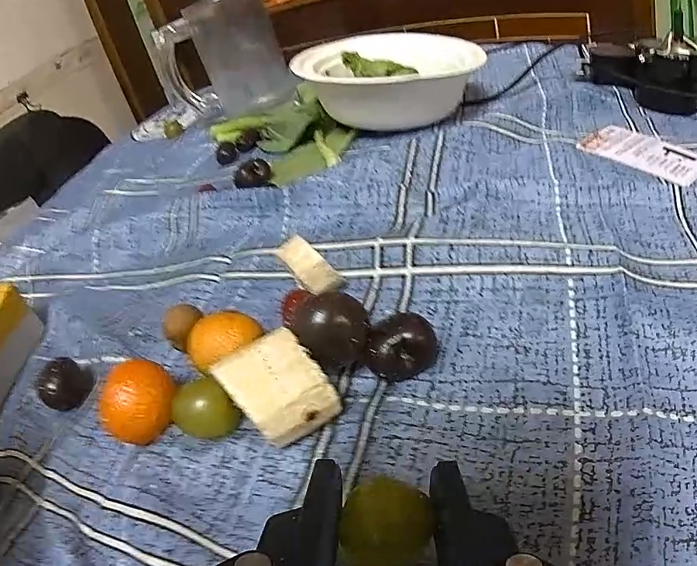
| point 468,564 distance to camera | 2.9 in |
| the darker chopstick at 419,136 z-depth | Not in this picture |
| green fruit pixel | 386,525 |
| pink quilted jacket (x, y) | No pink quilted jacket in view |
